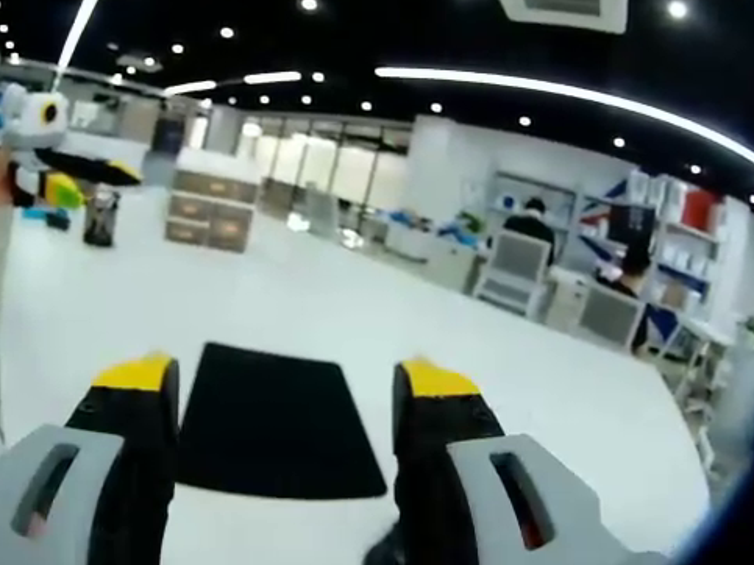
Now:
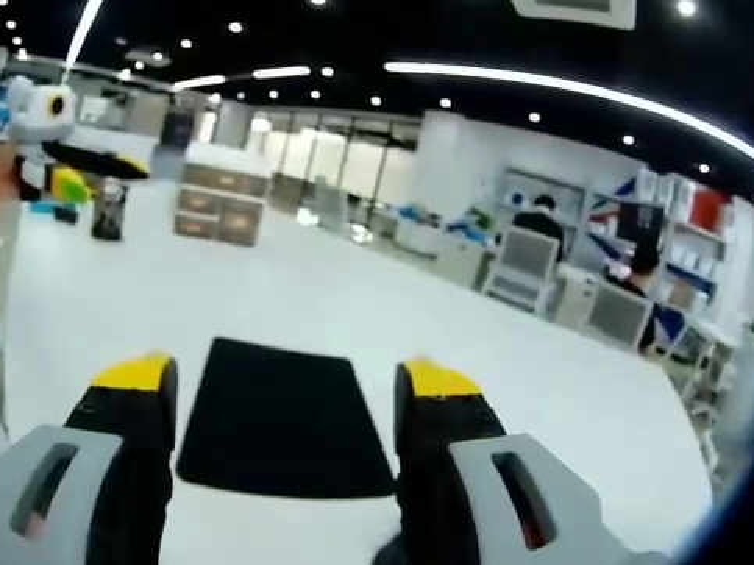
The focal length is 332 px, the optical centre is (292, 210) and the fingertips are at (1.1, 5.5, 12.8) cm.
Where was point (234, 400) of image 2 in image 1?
[227, 404]
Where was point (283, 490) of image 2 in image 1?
[277, 492]
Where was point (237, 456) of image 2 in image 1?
[230, 459]
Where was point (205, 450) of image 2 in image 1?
[198, 453]
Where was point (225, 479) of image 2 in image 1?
[220, 482]
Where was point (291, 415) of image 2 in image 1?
[282, 419]
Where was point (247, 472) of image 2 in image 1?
[241, 474]
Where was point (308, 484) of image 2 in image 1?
[301, 486]
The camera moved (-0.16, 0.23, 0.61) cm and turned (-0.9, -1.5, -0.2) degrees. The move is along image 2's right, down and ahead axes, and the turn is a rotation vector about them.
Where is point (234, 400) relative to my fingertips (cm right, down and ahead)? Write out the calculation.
Same point in image 1: (227, 404)
Lens distortion: too large to triangulate
Estimated depth ≈ 32.2 cm
Right of the camera ≈ -6.4 cm
Down from the camera ≈ 21.2 cm
From the fingertips = (right, down, depth) − fingertips = (-6.4, 21.2, 32.2) − (1.1, 5.5, 12.8) = (-7.5, 15.7, 19.4) cm
Would closing now pinch that exact spot? no
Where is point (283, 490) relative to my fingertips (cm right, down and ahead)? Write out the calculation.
Same point in image 1: (277, 492)
Lens distortion: too large to triangulate
Estimated depth ≈ 20.9 cm
Right of the camera ≈ -0.8 cm
Down from the camera ≈ 24.2 cm
From the fingertips = (right, down, depth) − fingertips = (-0.8, 24.2, 20.9) − (1.1, 5.5, 12.8) = (-1.9, 18.7, 8.1) cm
Would closing now pinch that exact spot? no
